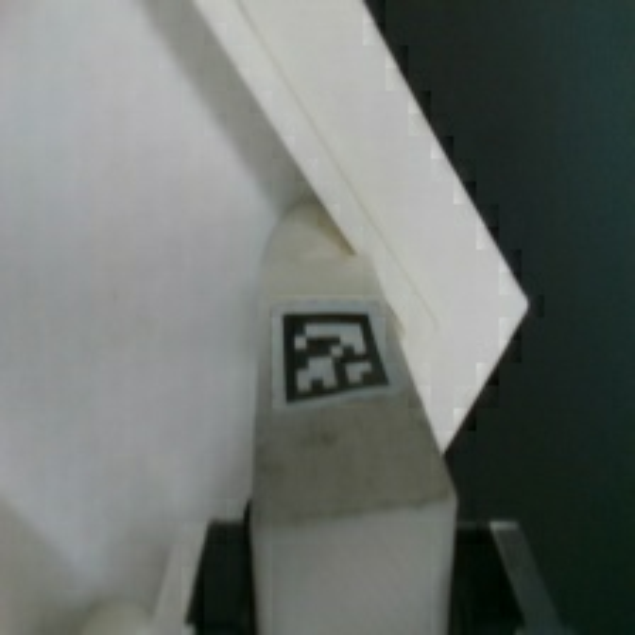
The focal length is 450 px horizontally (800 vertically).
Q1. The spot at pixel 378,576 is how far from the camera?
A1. Roughly 0.065 m.

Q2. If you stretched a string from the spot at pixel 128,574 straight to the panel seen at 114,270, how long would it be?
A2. roughly 0.070 m

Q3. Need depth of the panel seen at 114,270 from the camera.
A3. It's roughly 0.147 m from the lens.

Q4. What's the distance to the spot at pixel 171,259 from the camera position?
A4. The depth is 0.148 m.

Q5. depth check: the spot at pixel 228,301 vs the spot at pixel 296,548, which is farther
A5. The spot at pixel 228,301 sits farther back.

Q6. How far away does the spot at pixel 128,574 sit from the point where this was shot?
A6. It's about 0.174 m away.

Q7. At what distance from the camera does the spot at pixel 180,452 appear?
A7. The depth is 0.165 m.

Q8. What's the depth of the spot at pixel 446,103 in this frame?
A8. About 0.147 m from the camera.

